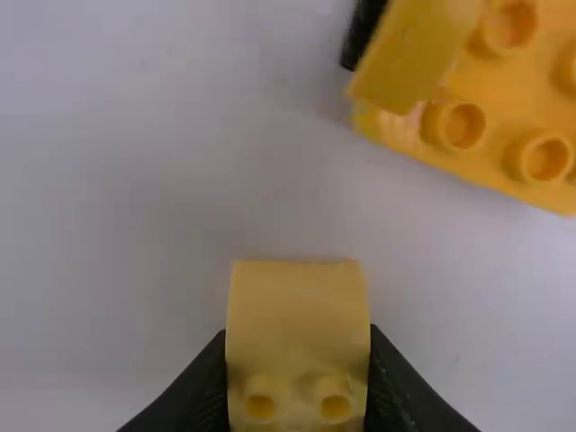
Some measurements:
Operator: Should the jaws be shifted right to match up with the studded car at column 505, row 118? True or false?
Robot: true
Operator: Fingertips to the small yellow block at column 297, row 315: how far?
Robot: Approximately 2.3 centimeters.
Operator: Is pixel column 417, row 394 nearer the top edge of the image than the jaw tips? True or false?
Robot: False.
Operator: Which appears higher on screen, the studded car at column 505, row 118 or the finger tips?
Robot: The studded car at column 505, row 118.
